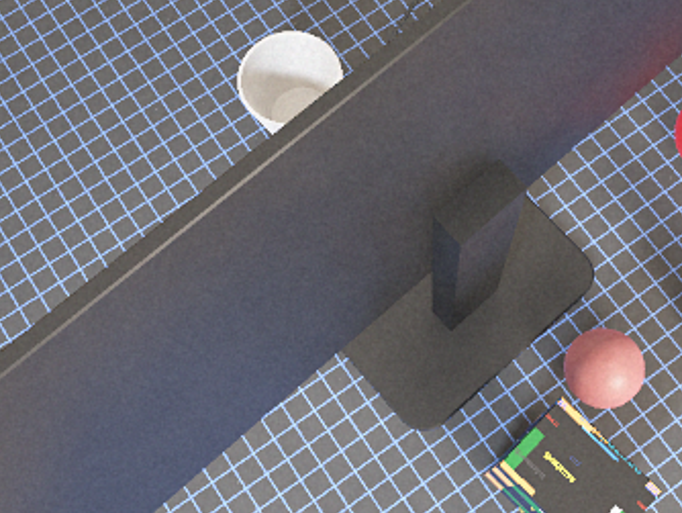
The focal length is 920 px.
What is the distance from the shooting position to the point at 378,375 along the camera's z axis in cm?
80.0

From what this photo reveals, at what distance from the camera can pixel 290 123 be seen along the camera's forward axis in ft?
1.10

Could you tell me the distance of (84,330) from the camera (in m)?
0.34

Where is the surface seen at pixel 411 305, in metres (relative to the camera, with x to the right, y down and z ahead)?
(0.062, 0.043, 0.814)

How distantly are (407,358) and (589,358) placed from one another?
0.16m

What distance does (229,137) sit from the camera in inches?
34.79

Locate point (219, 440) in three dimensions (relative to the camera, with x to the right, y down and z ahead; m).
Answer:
(-0.080, 0.122, 0.627)

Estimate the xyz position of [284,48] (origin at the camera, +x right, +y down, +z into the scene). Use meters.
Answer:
(-0.050, -0.187, 0.833)

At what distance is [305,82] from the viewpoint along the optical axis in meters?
0.88

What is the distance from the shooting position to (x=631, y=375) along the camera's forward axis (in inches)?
28.76

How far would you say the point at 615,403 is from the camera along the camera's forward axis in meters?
0.74

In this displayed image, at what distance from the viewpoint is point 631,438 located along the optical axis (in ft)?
2.54

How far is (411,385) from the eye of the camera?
2.609 ft
